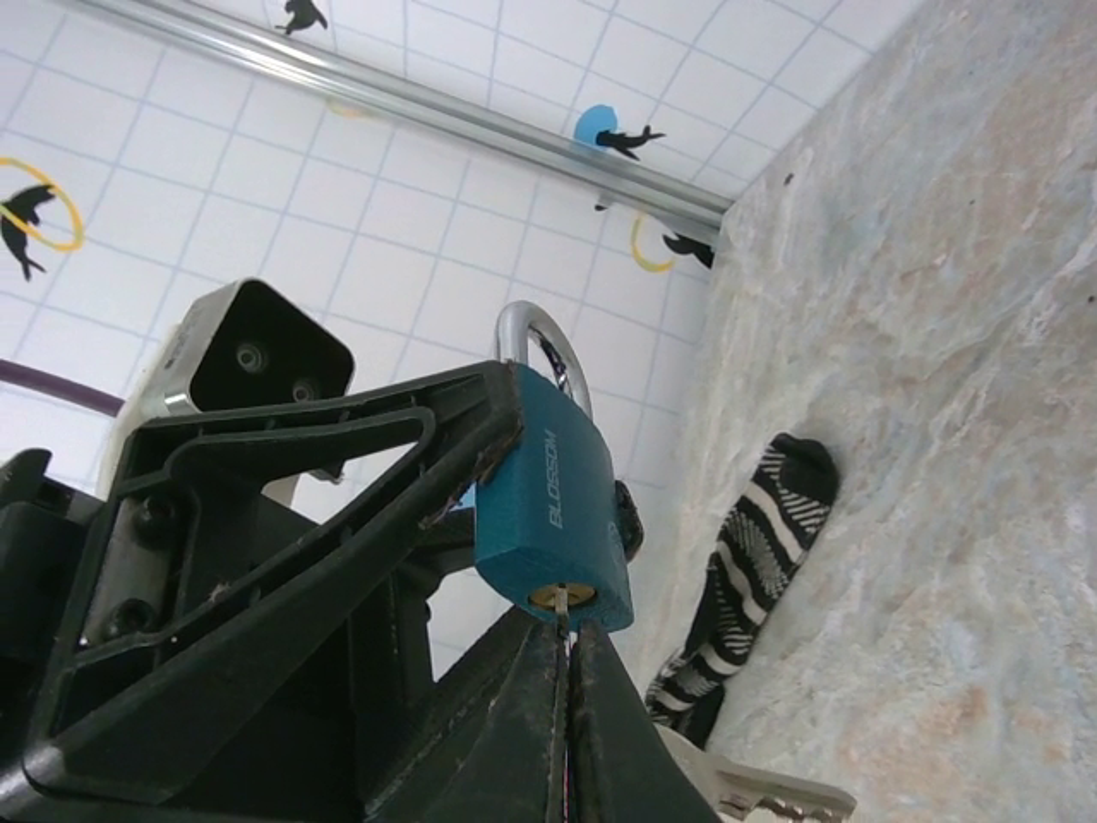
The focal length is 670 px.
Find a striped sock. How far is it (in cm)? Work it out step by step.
Position in the image: (772, 530)
Edge pixels: (709, 567), (775, 603)
Size in the image = sqrt((775 - 709)^2 + (603 - 567)^2) = 75 px
Real size: about 4.5 cm
Distance from the camera = focal length * real size / size in the image = 670 * 4.5 / 75 = 40.2 cm
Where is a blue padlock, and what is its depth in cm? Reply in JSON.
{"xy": [545, 510], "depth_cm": 9.7}
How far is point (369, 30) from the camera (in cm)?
65.9
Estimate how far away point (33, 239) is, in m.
0.638
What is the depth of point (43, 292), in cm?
63.2
